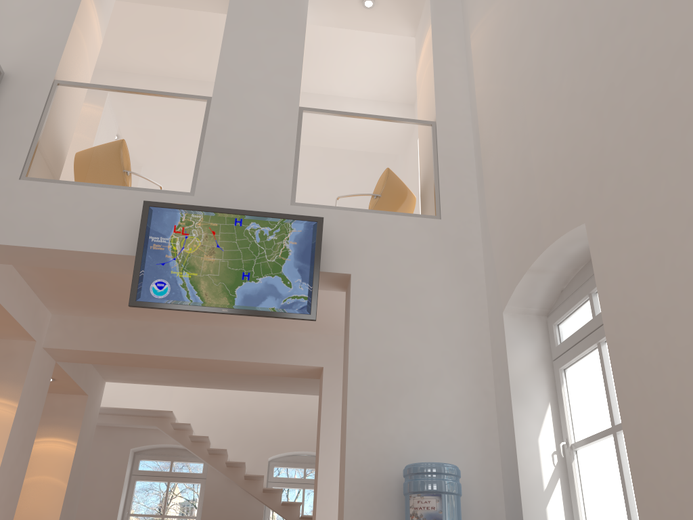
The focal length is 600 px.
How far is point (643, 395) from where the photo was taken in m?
2.69

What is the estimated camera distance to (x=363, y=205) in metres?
5.19

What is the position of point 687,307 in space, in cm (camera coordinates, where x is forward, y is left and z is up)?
(245, -139, -19)

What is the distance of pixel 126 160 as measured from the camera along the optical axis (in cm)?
510

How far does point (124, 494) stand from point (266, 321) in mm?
5096

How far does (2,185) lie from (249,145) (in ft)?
6.59

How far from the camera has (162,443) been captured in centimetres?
1012

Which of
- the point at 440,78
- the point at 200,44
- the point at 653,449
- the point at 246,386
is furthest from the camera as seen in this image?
the point at 246,386

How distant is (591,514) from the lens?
390cm

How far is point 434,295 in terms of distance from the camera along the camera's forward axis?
4.85 m

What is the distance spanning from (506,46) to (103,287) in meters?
4.50

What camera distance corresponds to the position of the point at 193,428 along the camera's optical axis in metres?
10.3

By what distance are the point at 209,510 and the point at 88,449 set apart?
7.43 feet

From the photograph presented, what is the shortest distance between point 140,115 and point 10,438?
355 cm

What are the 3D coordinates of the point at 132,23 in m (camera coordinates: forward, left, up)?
(7.66, 2.72, 3.02)

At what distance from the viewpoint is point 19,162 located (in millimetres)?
4939

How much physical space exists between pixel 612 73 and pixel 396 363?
246cm

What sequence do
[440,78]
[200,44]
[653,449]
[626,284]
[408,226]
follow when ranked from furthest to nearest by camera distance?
[200,44] > [440,78] > [408,226] > [626,284] > [653,449]

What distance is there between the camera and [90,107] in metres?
5.31

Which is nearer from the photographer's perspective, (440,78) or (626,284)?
(626,284)

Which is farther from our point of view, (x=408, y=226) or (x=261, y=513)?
(x=261, y=513)

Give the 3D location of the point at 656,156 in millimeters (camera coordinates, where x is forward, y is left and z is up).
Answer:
(2750, -1419, 476)

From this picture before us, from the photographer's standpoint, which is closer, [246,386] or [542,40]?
[542,40]
